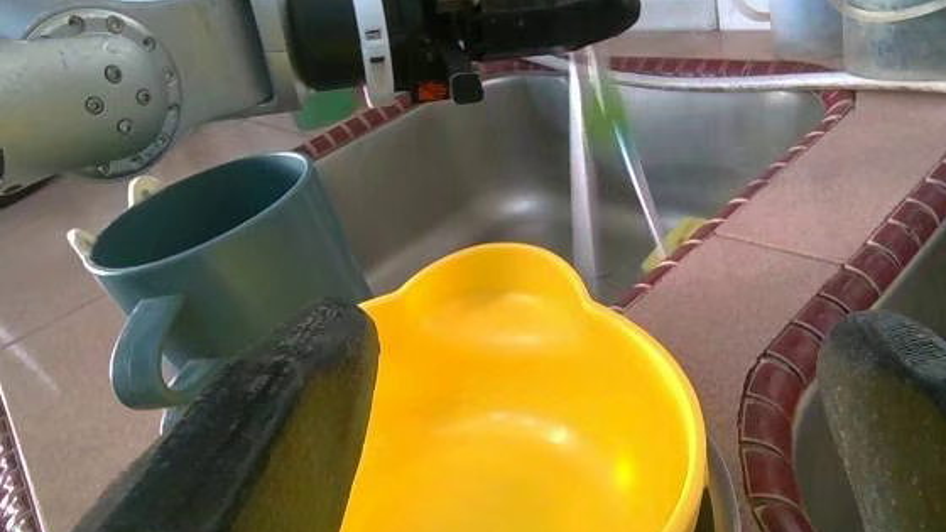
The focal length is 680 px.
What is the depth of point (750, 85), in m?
0.462
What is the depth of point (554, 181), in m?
0.682
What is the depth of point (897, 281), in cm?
27.8
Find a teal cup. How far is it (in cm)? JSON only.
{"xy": [223, 257], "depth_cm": 21.0}
